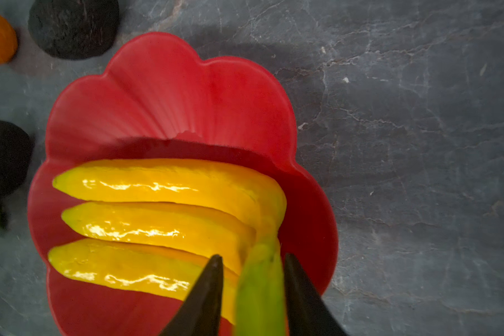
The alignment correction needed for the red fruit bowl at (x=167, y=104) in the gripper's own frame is 0.076 m to the left and 0.054 m up.
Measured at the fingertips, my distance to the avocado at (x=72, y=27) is 0.255 m.
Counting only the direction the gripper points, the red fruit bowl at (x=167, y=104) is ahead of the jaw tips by 0.112 m.
